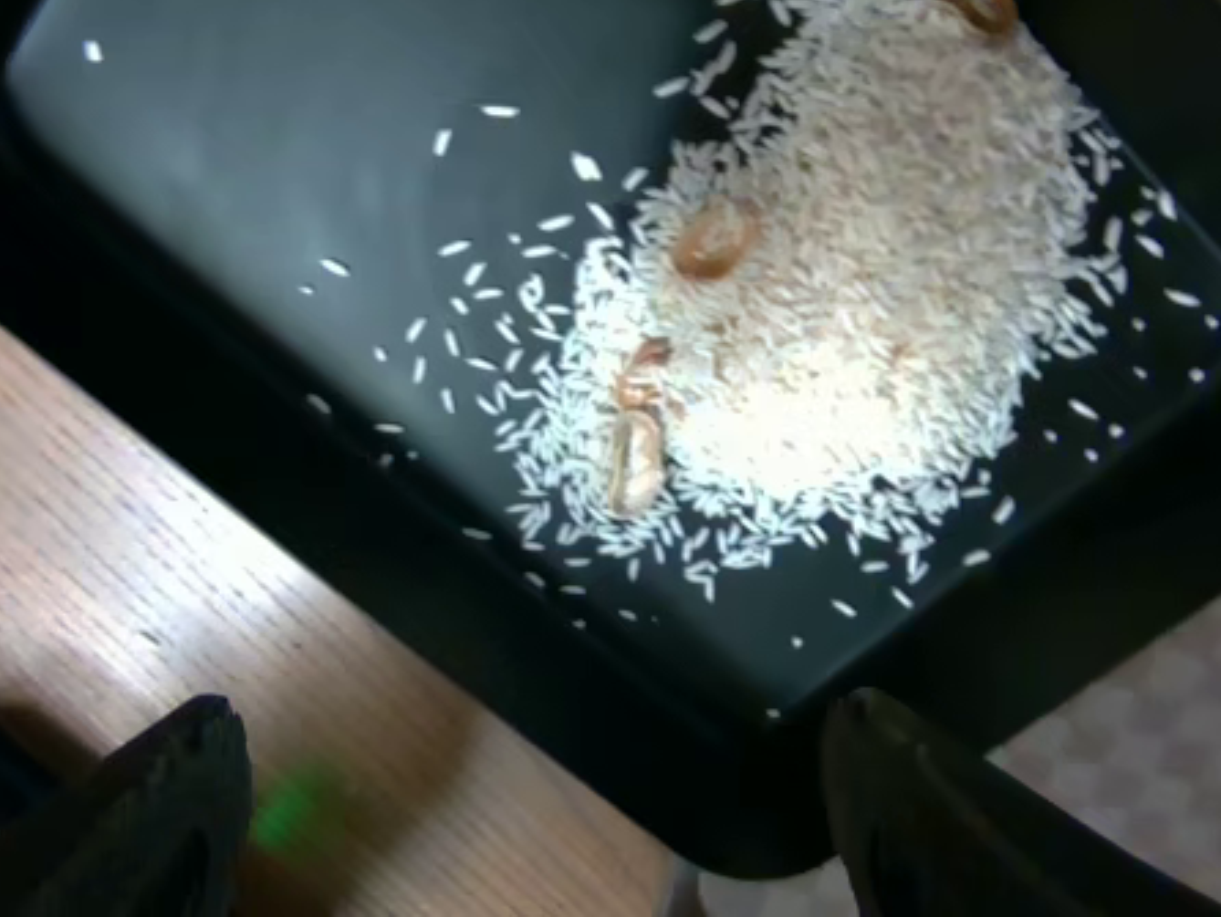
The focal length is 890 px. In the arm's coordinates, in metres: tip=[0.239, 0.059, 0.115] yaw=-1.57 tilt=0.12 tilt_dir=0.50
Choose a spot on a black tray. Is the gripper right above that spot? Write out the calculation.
Black tray: at (286, 94)
Going straight down, the gripper lands at: (554, 392)
Gap right in the image ≈ -0.060 m
Gap up in the image ≈ 0.066 m
Image right, in the arm's axes = (cos(yaw), sin(yaw)) = (cos(-1.57), sin(-1.57)) = (0.001, -1.000)
Image up, in the arm's axes = (-sin(yaw), cos(yaw)) = (1.000, 0.001)
Move = gap right * image right + gap up * image up = -0.060 * (0.001, -1.000) + 0.066 * (1.000, 0.001) = (0.066, 0.060) m
New position = tip + move = (0.239, 0.059) + (0.066, 0.060) = (0.305, 0.119) m
Distance to move = sqrt(0.066^2 + 0.060^2) = 0.089 m
Lined up (within 0.02 m)? 0.089 >= 0.02, so no
